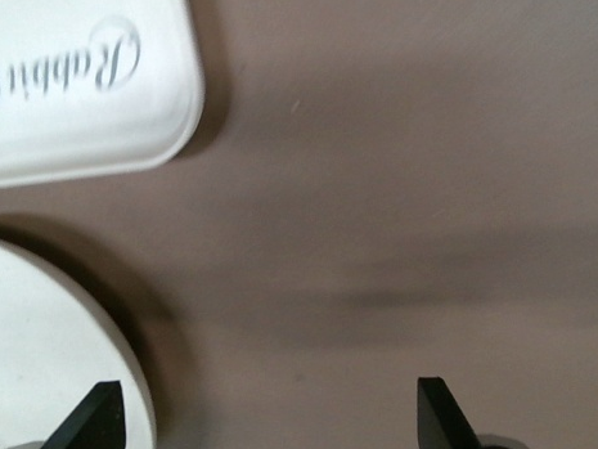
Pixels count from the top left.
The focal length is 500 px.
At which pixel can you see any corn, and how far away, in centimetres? I can't see the corn here.
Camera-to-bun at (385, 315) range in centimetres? I can't spot any bun.
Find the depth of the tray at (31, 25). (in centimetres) The camera is 21.1 cm from the tray at (31, 25).
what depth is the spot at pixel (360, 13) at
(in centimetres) About 17.9 cm.
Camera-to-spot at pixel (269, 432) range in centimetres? The depth is 25.7 cm.
